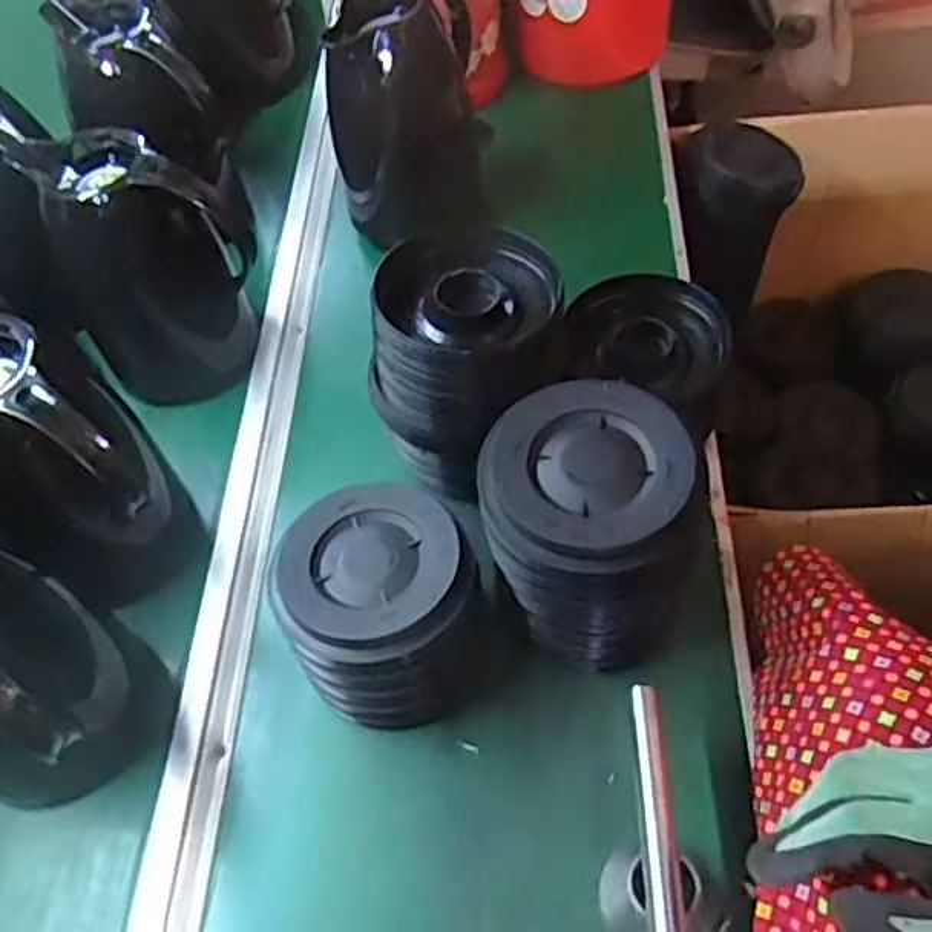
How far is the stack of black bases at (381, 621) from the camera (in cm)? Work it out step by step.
Opposite edges: (343, 487), (444, 717)
Physical span ≈ 15.7 cm
Span in the image = √((444 − 343)² + (717 − 487)²) = 251 px
Focal length ≈ 880 px
Depth = focal length × physical span / span in the image = 880 × 15.7 / 251 = 55.0 cm
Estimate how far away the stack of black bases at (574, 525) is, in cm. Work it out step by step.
Opposite edges: (591, 378), (593, 669)
Physical span ≈ 17.7 cm
Span in the image = √((593 − 591)² + (669 − 378)²) = 291 px
Depth = focal length × physical span / span in the image = 880 × 17.7 / 291 = 53.5 cm
